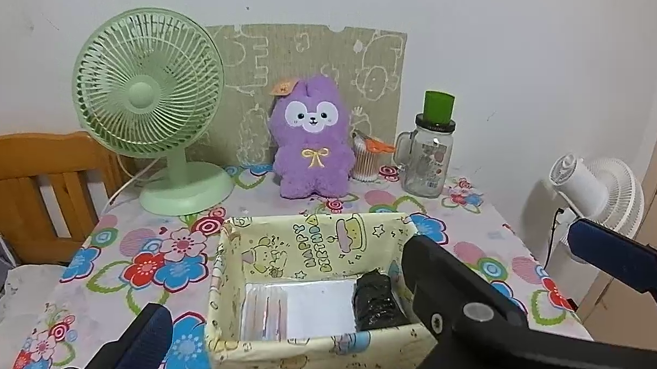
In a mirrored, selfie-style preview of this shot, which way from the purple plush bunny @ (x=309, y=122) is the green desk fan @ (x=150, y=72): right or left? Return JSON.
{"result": "right"}
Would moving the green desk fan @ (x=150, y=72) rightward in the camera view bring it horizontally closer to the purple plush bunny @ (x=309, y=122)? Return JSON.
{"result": "yes"}
